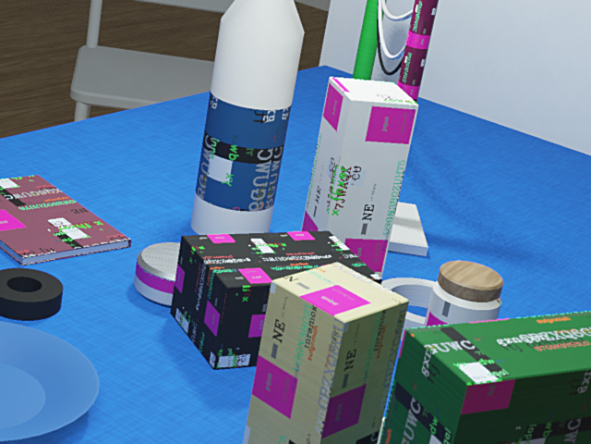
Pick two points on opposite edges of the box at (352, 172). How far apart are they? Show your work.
Real span ≈ 9.4 cm
Endpoints: (313, 165), (400, 182)
Span in the image = √((400 − 313)² + (182 − 165)²) = 89 px
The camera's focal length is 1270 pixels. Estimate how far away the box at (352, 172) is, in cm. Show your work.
Distance = focal length × real span / span in the image = 1270 × 9.4 / 89 = 134.1 cm
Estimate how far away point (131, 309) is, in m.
1.192
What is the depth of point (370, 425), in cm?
89.0
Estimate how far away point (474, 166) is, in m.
1.769
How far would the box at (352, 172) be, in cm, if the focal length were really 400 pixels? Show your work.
Distance = focal length × real span / span in the image = 400 × 9.4 / 89 = 42.2 cm
